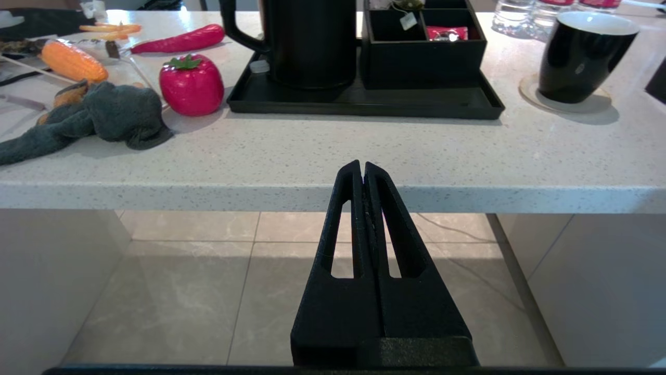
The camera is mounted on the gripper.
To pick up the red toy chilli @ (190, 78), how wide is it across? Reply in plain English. Around 7.1 cm, I'd say.
